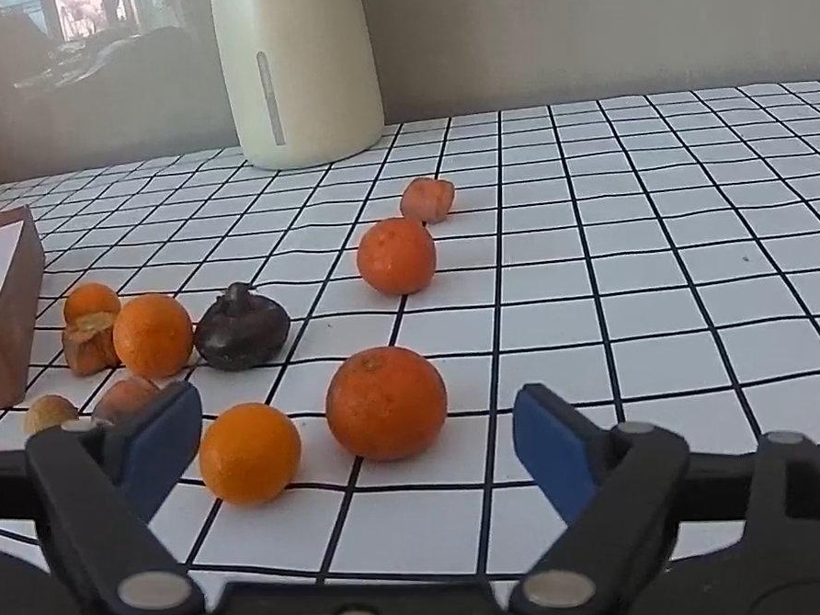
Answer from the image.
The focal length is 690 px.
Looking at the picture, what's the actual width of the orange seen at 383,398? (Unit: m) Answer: around 0.041m
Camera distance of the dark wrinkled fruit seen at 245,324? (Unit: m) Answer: around 0.302m
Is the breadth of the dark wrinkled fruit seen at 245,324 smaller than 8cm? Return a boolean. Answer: true
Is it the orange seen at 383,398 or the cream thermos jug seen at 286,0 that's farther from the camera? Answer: the cream thermos jug
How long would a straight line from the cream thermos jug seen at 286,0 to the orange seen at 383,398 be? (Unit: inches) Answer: around 15.5in
